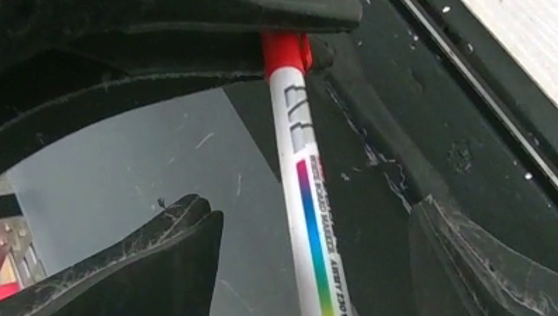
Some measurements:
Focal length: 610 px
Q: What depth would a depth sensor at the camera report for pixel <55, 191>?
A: about 0.637 m
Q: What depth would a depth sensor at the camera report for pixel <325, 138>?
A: about 0.351 m
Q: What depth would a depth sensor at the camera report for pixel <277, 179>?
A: about 0.385 m
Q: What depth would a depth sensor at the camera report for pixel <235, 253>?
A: about 0.424 m
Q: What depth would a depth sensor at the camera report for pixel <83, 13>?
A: about 0.130 m
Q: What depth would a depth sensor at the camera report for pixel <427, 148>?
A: about 0.301 m
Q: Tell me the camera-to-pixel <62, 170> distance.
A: about 0.621 m
